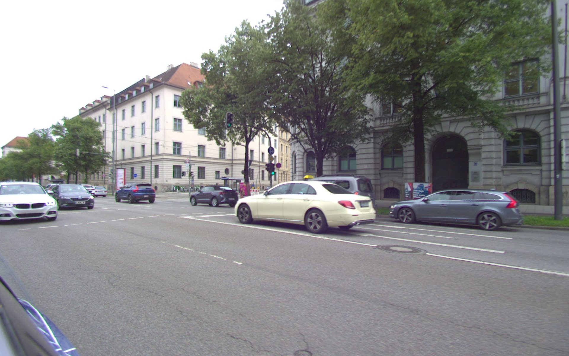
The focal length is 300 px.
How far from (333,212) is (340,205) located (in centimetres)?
27

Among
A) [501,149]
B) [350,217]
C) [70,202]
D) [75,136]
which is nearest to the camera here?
[350,217]

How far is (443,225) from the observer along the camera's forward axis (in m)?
11.3

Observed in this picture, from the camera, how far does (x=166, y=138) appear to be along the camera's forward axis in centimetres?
5155

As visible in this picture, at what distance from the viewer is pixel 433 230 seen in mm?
9288

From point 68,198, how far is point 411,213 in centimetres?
1797

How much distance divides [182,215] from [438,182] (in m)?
19.5

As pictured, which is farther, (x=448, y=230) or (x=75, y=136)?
(x=75, y=136)

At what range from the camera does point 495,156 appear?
791 inches

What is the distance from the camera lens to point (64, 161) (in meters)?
47.0

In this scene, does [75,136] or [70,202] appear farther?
[75,136]

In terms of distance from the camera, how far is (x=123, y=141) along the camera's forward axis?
62.7 m

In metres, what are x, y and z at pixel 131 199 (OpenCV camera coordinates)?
(-11.51, 1.72, 22.89)

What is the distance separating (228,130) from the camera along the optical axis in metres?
20.6

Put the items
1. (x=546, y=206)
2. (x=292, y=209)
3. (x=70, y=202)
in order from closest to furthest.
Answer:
1. (x=292, y=209)
2. (x=546, y=206)
3. (x=70, y=202)

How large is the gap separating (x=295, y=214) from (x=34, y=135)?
90.1 meters

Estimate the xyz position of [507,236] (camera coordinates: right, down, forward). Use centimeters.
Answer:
(637, 162, 828)

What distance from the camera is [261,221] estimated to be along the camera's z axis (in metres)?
9.51

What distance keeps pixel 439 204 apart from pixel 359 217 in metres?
5.65

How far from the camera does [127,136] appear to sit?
6137 centimetres

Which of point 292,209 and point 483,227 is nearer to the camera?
point 292,209

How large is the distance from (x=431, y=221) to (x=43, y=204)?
15220 mm

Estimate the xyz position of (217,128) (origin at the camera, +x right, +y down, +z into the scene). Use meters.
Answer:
(-4.79, -3.60, 22.73)
